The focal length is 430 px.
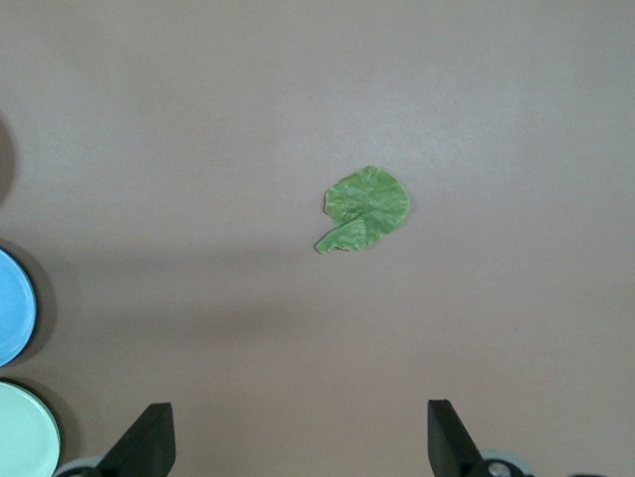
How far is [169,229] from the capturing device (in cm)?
62.1

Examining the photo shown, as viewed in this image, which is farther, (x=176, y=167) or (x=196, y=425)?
(x=196, y=425)

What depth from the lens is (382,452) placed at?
65.3cm

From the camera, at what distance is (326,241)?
61.4 centimetres

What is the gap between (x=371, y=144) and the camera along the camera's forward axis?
59.7 cm

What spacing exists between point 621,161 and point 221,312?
60.7cm

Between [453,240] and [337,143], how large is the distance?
0.701 feet

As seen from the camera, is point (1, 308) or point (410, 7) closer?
point (410, 7)

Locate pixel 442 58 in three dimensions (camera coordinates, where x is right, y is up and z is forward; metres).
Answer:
(0.169, 0.242, 0.581)

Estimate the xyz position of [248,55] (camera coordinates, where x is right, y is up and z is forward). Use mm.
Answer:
(-93, 246, 589)

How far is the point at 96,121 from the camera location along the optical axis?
0.606 metres

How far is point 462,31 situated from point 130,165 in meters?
0.490

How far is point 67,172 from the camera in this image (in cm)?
61.6

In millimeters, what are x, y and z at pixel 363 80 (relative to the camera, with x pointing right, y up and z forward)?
(62, 213, 588)

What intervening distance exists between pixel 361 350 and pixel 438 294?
14.0 centimetres

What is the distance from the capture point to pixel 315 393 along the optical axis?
2.114 ft

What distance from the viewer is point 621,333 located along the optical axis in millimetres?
619

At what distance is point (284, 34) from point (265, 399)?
52.1 centimetres

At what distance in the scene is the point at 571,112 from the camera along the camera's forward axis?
0.584 m

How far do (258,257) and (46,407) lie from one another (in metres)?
0.388
